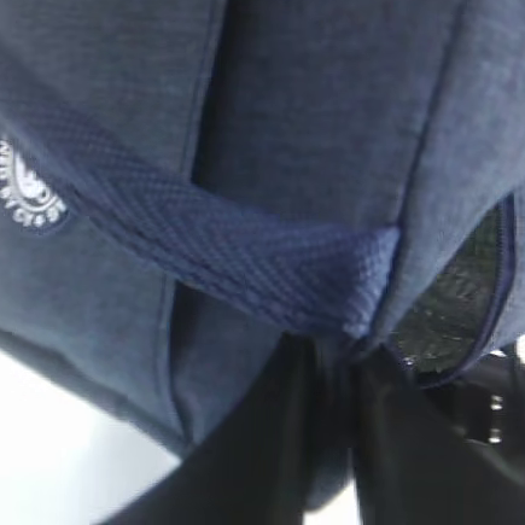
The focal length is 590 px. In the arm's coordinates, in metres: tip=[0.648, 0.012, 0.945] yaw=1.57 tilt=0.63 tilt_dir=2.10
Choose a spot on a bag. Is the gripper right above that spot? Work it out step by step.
Bag: at (349, 150)
Going straight down, the gripper lands at: (119, 268)
Error right in the picture ≈ -0.001 m
Error up in the picture ≈ 0.049 m
Picture right, in the arm's axes = (cos(yaw), sin(yaw)) = (cos(1.57), sin(1.57)) = (0.001, 1.000)
Picture up, in the arm's axes = (-sin(yaw), cos(yaw)) = (-1.000, 0.001)
Move = error right × picture right + error up × picture up = -0.001 × (0.001, 1.000) + 0.049 × (-1.000, 0.001) = (-0.049, -0.001) m
Target = tip + move = (0.648, 0.012) + (-0.049, -0.001) = (0.599, 0.011) m
Distance to move = √((-0.049)² + (-0.001)²) = 0.049 m
Lined up (within 0.02 m)? 0.049 ≥ 0.02, so no
